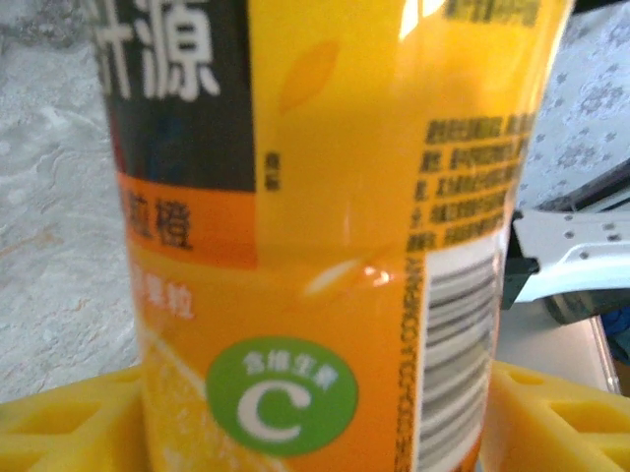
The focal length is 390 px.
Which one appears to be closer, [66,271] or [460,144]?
[460,144]

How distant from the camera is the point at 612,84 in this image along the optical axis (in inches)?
19.33

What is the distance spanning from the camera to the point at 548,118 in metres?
0.537

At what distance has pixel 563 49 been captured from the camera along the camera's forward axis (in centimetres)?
47.8

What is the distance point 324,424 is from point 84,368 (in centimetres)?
22.4

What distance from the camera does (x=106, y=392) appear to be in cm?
7.3

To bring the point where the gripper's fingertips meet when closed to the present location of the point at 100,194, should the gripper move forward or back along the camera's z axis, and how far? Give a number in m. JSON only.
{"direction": "forward", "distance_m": 0.182}

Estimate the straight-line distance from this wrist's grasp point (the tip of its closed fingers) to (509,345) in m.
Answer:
0.503

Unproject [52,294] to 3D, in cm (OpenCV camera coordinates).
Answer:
(-16.0, 3.5, 22.9)

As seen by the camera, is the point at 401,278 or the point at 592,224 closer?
the point at 401,278

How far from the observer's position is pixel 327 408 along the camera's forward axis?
5.2 cm

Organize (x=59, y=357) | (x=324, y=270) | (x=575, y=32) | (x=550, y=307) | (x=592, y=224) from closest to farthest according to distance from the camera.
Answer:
(x=324, y=270), (x=59, y=357), (x=592, y=224), (x=575, y=32), (x=550, y=307)

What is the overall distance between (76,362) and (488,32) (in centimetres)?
25.7

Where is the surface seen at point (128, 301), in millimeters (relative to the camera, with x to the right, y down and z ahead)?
(-126, 43, 254)

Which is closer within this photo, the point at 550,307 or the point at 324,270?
the point at 324,270

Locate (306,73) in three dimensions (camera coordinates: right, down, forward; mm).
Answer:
(-1, -19, 44)

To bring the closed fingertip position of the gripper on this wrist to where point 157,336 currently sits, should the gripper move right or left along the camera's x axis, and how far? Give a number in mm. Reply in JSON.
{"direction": "left", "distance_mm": 25}

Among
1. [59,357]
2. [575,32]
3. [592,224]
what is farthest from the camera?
[575,32]

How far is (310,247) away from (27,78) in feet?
1.105

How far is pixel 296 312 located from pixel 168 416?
27mm

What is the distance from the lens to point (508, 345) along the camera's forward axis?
0.512 meters

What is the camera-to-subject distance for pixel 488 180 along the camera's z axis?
54 mm

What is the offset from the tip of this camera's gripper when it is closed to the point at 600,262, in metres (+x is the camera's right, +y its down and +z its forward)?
(0.204, -0.016, 0.186)

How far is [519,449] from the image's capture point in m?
0.069

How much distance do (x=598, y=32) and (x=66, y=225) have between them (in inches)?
23.26

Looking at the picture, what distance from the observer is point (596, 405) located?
2.70 inches

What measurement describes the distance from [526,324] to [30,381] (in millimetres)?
589
